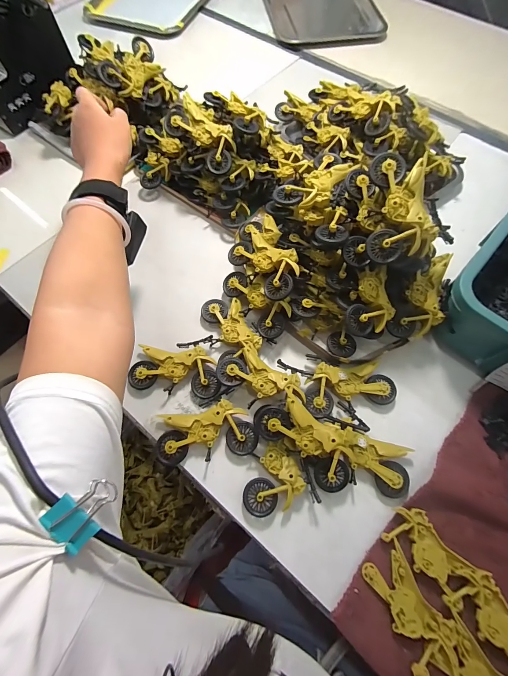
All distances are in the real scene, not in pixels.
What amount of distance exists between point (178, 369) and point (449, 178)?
559 millimetres

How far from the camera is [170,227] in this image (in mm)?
484

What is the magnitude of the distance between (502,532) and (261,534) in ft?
0.854

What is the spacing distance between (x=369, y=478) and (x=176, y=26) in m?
1.031

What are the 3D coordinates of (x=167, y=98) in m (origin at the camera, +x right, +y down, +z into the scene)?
(-0.158, -0.442, 0.551)

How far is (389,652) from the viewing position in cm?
28.7

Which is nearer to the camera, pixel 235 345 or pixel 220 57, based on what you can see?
pixel 235 345

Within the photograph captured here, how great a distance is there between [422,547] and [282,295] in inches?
12.37

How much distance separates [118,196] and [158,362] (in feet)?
0.646

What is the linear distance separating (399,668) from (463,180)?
0.696 meters

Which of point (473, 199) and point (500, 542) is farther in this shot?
point (473, 199)

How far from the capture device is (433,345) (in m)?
0.418

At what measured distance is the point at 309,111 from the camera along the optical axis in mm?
570

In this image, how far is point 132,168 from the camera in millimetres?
546

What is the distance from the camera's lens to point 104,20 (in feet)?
2.392

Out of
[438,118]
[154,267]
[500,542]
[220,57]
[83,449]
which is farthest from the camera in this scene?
[220,57]

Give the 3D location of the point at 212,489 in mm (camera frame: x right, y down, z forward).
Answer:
(-49, 178, 350)

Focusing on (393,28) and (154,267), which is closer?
(154,267)

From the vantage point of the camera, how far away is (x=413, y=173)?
1.045ft

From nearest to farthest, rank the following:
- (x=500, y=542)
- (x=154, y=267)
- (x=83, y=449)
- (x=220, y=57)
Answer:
(x=83, y=449) → (x=500, y=542) → (x=154, y=267) → (x=220, y=57)

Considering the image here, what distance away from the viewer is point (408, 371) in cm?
40.4

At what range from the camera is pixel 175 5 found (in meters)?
0.752

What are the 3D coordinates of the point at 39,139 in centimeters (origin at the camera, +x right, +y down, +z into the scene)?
(-41.2, -38.2, 57.5)
